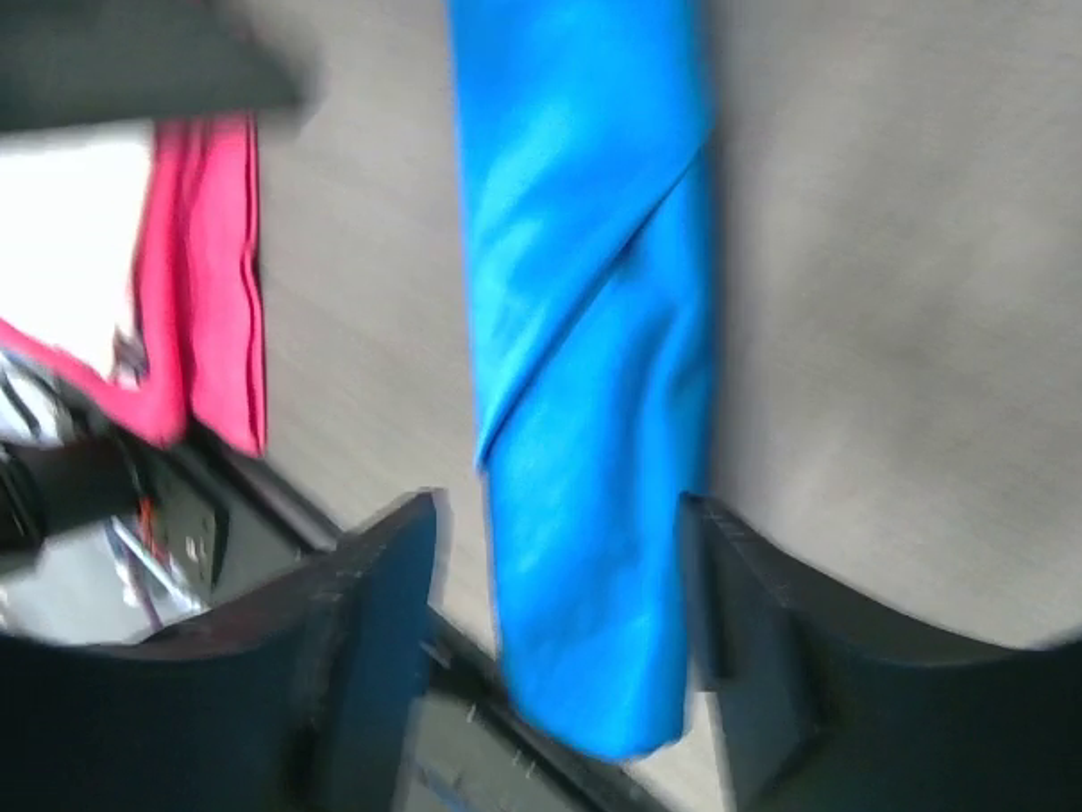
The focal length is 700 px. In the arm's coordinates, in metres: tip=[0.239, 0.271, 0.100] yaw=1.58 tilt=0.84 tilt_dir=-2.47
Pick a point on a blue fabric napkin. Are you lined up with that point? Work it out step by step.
Blue fabric napkin: at (582, 106)
Where the gripper would land if lowered vertically: (704, 441)
Gap right in the picture ≈ -0.035 m
Gap up in the picture ≈ 0.093 m
Picture right, in the arm's axes = (cos(yaw), sin(yaw)) = (cos(1.58), sin(1.58)) = (-0.009, 1.000)
Picture up, in the arm's axes = (-sin(yaw), cos(yaw)) = (-1.000, -0.009)
Move = gap right × picture right + gap up × picture up = -0.035 × (-0.009, 1.000) + 0.093 × (-1.000, -0.009) = (-0.093, -0.036) m
Target = tip + move = (0.239, 0.271) + (-0.093, -0.036) = (0.146, 0.235) m
Length of the move = √((-0.093)² + (-0.036)²) = 0.100 m
Lined up (within 0.02 m)? 0.100 ≥ 0.02, so no
